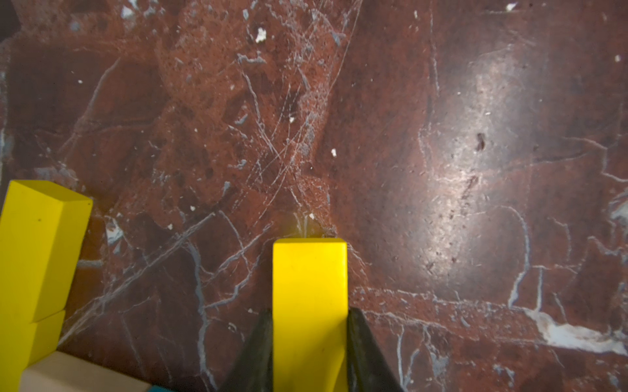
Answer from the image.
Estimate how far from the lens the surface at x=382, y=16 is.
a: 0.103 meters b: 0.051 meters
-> a
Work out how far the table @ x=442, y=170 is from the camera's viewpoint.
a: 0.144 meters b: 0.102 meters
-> b
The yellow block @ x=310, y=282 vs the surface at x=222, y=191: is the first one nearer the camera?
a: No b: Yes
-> b
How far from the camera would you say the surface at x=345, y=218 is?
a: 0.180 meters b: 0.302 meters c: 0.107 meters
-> c
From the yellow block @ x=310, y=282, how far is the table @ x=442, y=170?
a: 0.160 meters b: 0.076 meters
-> b
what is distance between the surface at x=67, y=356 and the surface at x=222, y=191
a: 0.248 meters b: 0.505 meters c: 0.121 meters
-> c
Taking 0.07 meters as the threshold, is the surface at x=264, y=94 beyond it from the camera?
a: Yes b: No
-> a
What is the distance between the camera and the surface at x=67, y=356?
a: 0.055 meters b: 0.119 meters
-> b
